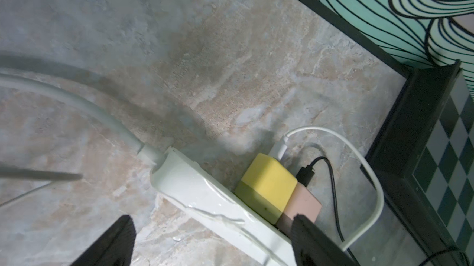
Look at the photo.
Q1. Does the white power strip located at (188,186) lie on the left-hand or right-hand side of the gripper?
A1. left

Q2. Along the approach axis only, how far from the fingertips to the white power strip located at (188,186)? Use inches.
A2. roughly 1.0 in

